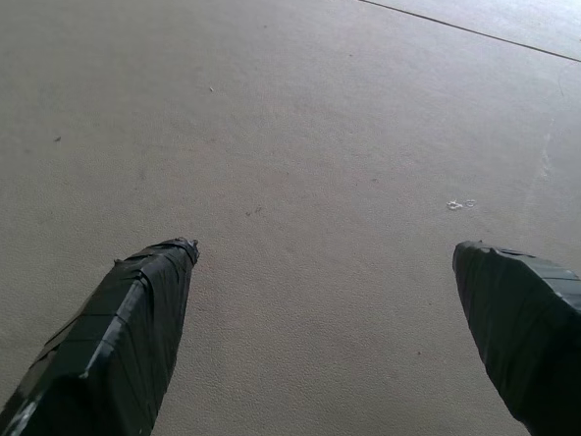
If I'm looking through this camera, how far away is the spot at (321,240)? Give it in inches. 5.7 in
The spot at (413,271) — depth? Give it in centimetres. 14.6 cm
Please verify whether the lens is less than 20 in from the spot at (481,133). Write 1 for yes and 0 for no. 1
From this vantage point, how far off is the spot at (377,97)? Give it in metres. 0.213 m
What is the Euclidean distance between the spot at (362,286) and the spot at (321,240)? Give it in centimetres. 2.3 cm
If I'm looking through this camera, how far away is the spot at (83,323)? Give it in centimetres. 6.0 cm
